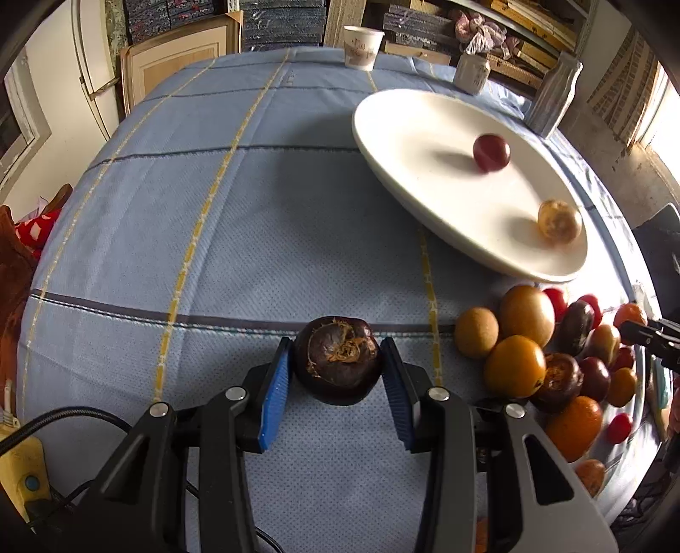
Operator: Determine whether the wrinkled dark fruit at (336, 365) is wider than 5 centimetres.
1. No
2. Yes
Robot: 1
Operator: what is distance of the white plate to the camera
1. 5.9 centimetres
2. 11.5 centimetres
3. 22.3 centimetres
Robot: 3
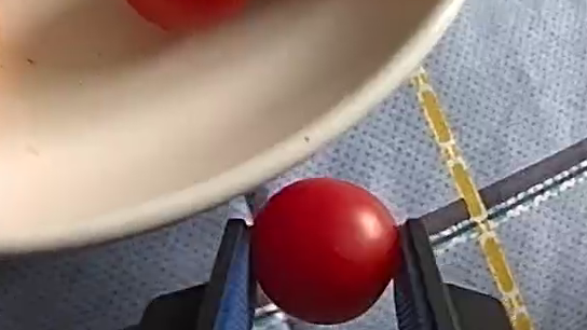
Operator: Determine whether the small red tomato at (323, 241) is wider than 1 centimetre.
1. No
2. Yes
Robot: 2
Operator: what is distance of the white plate to the camera
1. 6.3 centimetres
2. 13.6 centimetres
Robot: 2
